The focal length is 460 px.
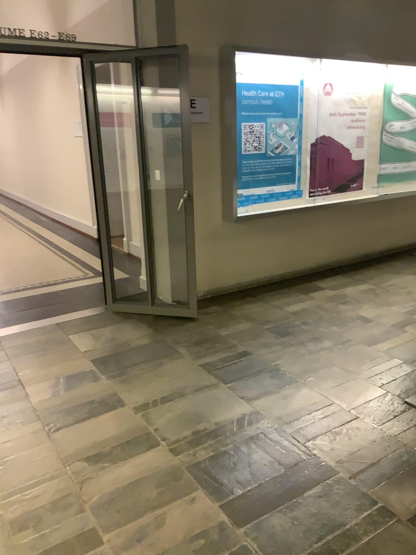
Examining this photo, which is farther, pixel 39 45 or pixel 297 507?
pixel 39 45

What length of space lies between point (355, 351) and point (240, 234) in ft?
5.68

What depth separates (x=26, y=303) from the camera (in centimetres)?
428

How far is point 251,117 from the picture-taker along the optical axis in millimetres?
4254

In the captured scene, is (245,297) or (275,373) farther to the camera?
(245,297)

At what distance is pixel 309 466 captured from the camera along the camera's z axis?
215 centimetres

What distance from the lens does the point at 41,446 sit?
233 centimetres

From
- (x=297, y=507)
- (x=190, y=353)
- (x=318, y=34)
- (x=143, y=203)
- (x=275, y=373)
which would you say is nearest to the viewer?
(x=297, y=507)

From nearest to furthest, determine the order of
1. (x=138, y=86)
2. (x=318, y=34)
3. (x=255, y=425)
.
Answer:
(x=255, y=425) < (x=138, y=86) < (x=318, y=34)

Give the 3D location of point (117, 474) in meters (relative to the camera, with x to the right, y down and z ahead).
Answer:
(-0.41, 0.93, 2.12)

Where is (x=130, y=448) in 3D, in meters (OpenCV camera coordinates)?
(-0.38, 0.88, 2.30)

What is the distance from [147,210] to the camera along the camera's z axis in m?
4.27

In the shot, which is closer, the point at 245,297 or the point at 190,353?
the point at 190,353

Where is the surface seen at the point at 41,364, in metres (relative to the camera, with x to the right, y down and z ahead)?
(-1.14, 0.64, 3.17)

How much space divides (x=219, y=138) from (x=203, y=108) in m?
0.29

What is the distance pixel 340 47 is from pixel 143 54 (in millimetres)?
2236

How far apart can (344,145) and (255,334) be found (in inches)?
96.9

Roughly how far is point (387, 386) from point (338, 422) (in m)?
0.54

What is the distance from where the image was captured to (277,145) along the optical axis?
4504 millimetres

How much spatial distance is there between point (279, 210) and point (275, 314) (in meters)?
1.20

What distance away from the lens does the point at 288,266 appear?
16.2ft

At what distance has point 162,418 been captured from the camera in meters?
2.54

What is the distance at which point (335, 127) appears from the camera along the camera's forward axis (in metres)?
4.79
